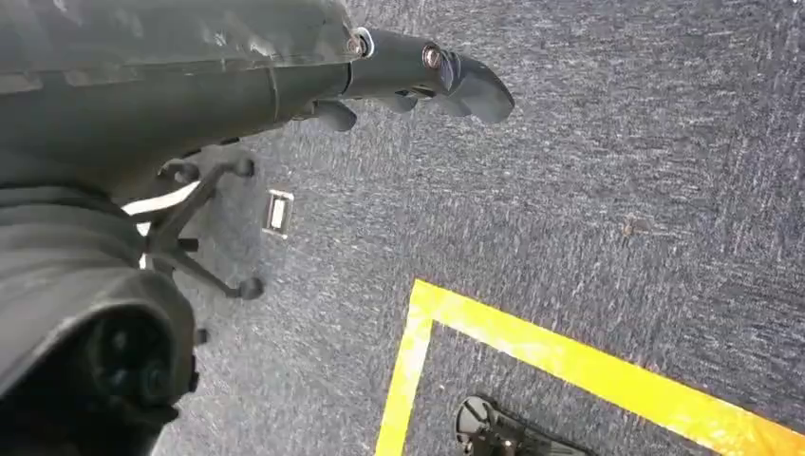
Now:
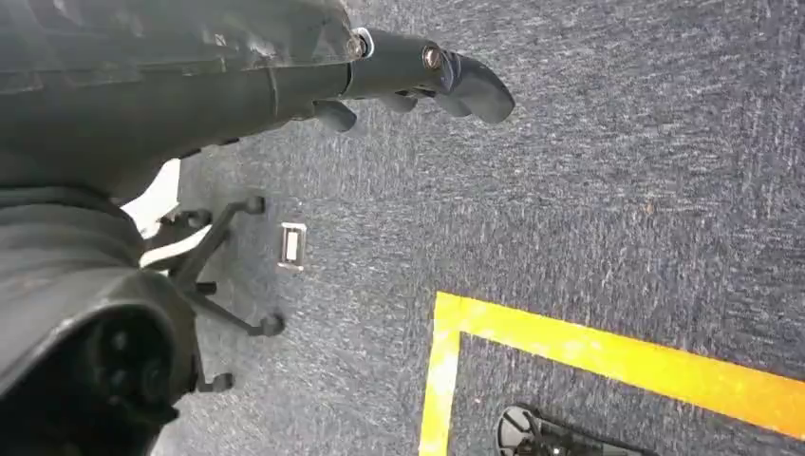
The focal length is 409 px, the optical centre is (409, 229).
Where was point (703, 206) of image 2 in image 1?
[677, 234]
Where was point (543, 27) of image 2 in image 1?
[552, 31]
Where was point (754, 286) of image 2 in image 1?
[710, 315]
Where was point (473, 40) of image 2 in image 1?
[480, 33]
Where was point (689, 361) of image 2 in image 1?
[641, 375]
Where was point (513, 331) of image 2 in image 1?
[483, 326]
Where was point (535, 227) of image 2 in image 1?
[517, 230]
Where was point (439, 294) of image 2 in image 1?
[417, 282]
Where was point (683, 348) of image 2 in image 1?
[638, 363]
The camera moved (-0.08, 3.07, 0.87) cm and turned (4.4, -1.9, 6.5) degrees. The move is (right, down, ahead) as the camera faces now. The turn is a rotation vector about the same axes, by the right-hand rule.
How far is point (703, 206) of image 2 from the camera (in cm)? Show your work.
Same point in image 1: (677, 234)
Lens distortion: small
With the camera's turn undone = (677, 234) rotated by (-4.4, 1.9, -6.5) degrees = (698, 234)
Parallax in y = 234 - 206 = 28 px
Pixels from centre = 234 - 229 = 5 px
Depth = (focal length * move down - pixels from centre * move ahead) / parallax = (409 * 3.07 - 5 * 0.87) / 28 = (1255.63 - 4.35) / 28 = 1251.28 / 28 = 44.7 cm
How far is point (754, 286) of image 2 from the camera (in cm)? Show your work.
Same point in image 1: (710, 315)
Lens distortion: small
With the camera's turn undone = (710, 315) rotated by (-4.4, 1.9, -6.5) degrees = (747, 314)
Parallax in y = 314 - 286 = 28 px
Pixels from centre = 314 - 229 = 85 px
Depth = (focal length * move down - pixels from centre * move ahead) / parallax = (409 * 3.07 - 85 * 0.87) / 28 = (1255.63 - 73.95) / 28 = 1181.68 / 28 = 42.2 cm
